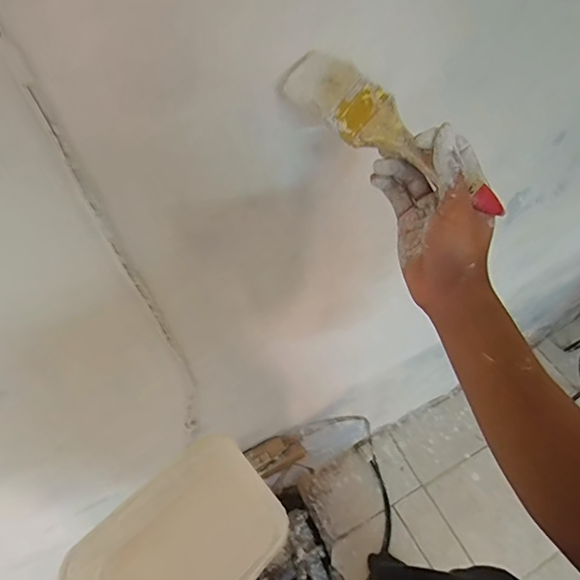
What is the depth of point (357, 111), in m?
0.33
